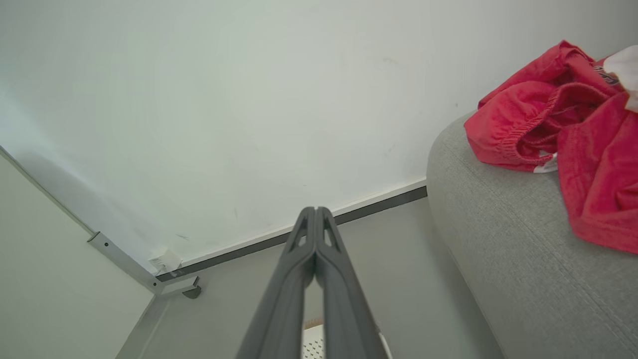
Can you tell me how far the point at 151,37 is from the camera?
1.870 feet

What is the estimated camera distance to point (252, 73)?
2.000 feet

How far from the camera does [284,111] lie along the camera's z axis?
662 mm

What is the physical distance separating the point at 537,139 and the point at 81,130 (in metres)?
1.072

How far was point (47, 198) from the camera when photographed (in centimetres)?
69.8

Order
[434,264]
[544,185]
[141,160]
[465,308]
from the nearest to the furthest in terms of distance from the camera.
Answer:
[544,185] → [465,308] → [434,264] → [141,160]

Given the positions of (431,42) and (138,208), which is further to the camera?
(138,208)

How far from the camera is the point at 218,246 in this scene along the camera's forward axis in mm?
974

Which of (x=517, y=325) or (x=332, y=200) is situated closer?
(x=517, y=325)

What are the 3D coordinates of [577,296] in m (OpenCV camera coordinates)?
(0.206, 0.077, 0.178)

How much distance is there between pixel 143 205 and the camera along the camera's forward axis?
2.862ft

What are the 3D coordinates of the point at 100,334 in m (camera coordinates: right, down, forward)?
(-0.652, 0.408, 0.706)

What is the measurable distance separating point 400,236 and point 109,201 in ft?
3.349

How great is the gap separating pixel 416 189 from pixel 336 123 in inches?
13.08

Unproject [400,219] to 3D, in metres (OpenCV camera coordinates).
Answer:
(0.265, 0.063, 0.767)

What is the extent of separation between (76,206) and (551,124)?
132.6 cm

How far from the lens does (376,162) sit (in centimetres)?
73.3

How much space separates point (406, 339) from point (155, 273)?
1.019 meters

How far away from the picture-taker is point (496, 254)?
0.867 ft

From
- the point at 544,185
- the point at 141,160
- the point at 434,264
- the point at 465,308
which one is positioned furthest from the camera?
the point at 141,160

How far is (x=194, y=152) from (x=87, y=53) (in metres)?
0.348

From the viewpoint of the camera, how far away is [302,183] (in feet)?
2.589

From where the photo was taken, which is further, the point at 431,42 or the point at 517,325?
the point at 431,42
